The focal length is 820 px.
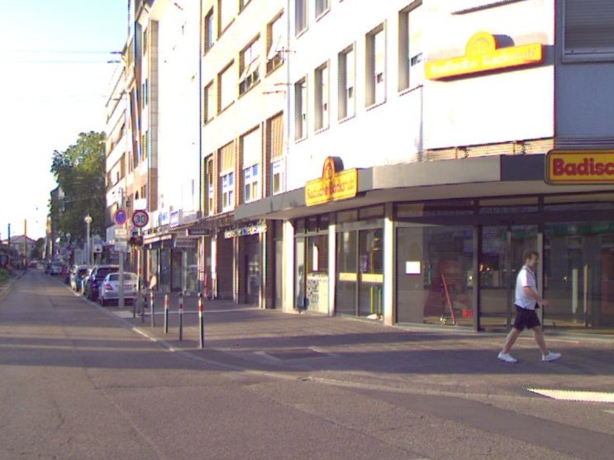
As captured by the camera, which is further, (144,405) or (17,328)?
(17,328)

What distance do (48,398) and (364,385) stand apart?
406 cm

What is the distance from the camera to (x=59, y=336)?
17060 millimetres

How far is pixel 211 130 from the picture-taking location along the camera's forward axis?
36.5m

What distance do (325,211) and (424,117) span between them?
619cm

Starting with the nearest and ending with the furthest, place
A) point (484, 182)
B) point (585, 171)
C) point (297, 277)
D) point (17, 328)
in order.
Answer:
1. point (585, 171)
2. point (484, 182)
3. point (17, 328)
4. point (297, 277)

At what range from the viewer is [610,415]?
8.65 meters

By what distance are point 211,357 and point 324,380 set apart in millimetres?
3110

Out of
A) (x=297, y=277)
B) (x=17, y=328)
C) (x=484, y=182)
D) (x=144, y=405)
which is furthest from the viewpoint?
(x=297, y=277)

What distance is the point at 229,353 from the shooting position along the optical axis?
46.5 feet

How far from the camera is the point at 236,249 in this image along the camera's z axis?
3190 centimetres

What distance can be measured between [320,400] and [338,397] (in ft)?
0.82

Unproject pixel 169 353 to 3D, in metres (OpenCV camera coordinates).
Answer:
(-2.42, 2.09, 14.24)

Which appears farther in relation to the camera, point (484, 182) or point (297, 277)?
point (297, 277)

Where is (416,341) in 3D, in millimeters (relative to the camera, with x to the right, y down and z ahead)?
(1974, 1957, 15085)

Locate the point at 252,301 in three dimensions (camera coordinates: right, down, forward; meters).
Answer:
(-2.09, 2.58, 30.72)

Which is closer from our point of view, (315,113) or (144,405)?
(144,405)

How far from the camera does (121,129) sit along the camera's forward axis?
222ft

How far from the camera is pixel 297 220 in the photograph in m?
24.8

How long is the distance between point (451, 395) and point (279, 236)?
59.3 ft

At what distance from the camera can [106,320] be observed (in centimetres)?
2231

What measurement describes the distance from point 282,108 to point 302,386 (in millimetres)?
17367

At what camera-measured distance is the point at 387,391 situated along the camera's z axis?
10166 millimetres
